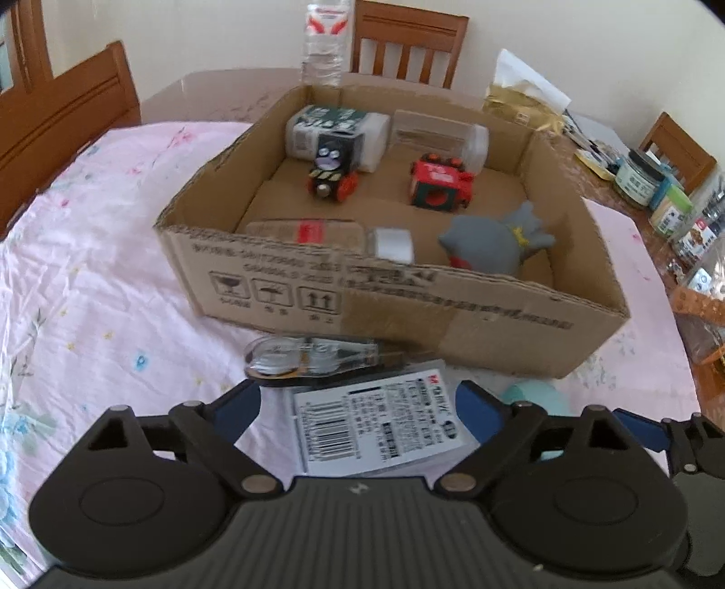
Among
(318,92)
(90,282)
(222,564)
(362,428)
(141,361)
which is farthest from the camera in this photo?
(318,92)

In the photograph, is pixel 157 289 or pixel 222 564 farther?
pixel 157 289

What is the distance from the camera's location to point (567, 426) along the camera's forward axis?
3.14 inches

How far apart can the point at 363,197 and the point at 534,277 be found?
14.5 centimetres

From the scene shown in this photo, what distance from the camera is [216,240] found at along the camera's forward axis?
138 mm

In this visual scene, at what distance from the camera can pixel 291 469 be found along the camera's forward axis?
6.05 inches

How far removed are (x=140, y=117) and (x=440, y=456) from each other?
583mm

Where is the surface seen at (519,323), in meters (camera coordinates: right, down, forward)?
(0.077, 0.009, 0.149)

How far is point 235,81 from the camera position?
18.55 inches

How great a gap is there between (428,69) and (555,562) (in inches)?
49.83

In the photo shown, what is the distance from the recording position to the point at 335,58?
0.383 meters

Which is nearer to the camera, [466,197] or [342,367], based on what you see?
[342,367]

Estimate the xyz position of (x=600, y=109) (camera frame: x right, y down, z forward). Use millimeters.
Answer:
(970, -783, 923)

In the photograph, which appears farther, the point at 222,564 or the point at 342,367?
the point at 342,367

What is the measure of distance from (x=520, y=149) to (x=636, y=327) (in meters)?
0.214

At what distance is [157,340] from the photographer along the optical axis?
0.186m

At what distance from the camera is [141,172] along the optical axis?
285 mm

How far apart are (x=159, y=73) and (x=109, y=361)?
1509mm

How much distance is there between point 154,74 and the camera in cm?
101.3

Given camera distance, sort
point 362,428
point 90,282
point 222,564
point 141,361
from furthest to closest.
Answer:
1. point 90,282
2. point 141,361
3. point 362,428
4. point 222,564

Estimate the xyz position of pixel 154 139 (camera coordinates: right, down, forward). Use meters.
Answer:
(-0.253, -0.205, 0.326)

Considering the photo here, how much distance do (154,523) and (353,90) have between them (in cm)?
35.1

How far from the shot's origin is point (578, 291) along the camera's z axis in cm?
18.7
